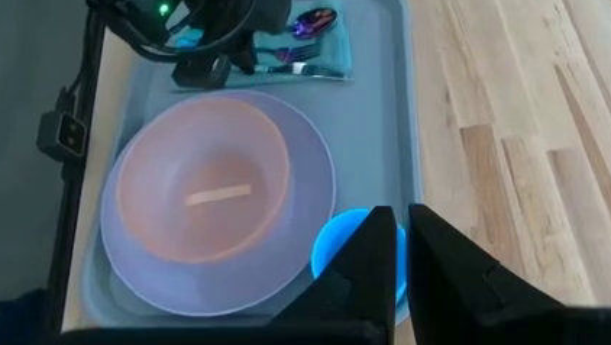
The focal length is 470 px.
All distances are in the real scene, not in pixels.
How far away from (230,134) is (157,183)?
3.74 inches

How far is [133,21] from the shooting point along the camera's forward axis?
421 mm

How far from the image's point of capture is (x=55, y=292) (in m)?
0.52

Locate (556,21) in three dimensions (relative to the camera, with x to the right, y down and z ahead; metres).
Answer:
(0.330, -0.198, 0.567)

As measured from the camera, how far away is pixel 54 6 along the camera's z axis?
1.96m

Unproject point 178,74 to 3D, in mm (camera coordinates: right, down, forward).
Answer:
(-126, -99, 479)

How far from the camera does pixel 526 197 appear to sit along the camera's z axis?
0.48 metres

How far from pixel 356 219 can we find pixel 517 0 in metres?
0.40

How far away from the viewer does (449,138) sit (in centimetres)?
52.6

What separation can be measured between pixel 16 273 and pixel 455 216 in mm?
1471

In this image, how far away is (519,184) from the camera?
49.1cm

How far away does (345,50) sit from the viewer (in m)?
0.58

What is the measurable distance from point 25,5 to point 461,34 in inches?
79.31

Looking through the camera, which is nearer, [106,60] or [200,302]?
[200,302]

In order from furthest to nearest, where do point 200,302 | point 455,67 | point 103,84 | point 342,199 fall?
point 103,84 > point 455,67 > point 342,199 > point 200,302

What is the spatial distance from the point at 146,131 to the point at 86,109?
13.8cm

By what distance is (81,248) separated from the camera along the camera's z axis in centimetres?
53.6

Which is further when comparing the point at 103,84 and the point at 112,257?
the point at 103,84

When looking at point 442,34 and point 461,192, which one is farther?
point 442,34

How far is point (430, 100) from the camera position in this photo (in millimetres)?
550

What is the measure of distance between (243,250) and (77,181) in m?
0.23

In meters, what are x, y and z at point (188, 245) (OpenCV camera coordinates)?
(-0.118, 0.074, 0.499)

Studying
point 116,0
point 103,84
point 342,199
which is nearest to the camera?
point 116,0
